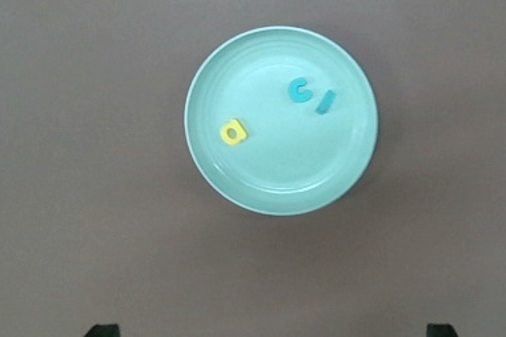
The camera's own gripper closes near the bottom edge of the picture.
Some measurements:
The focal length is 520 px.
Prompt: Quick one: depth of the green plate at (281,108)?
Response: 55.0 centimeters.

Prompt: Tell me the up/down offset of the green plate at (281,108) relative to the end effector's line of sight in the wrist image.
Response: 6.2 centimeters up.

